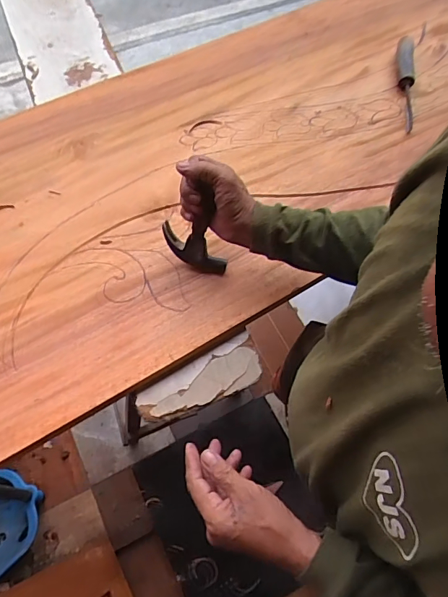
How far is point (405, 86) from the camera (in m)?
0.824
